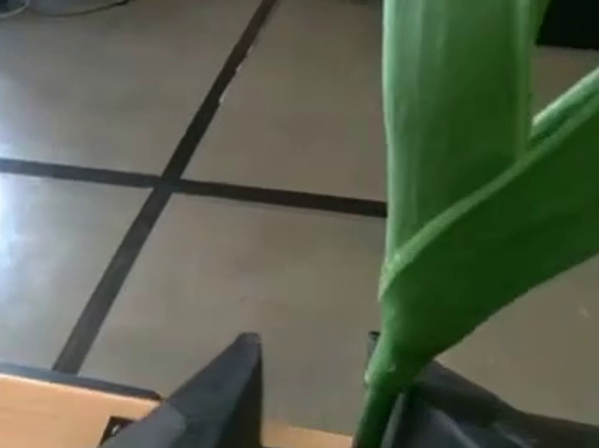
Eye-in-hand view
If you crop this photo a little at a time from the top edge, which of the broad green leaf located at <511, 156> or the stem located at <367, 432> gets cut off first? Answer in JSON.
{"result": "the broad green leaf"}
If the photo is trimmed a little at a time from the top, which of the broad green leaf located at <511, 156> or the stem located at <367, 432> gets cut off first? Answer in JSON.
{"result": "the broad green leaf"}
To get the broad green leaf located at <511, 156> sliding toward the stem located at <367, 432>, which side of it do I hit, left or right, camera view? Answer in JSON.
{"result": "right"}
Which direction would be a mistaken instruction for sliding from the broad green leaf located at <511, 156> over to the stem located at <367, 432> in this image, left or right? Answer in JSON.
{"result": "right"}
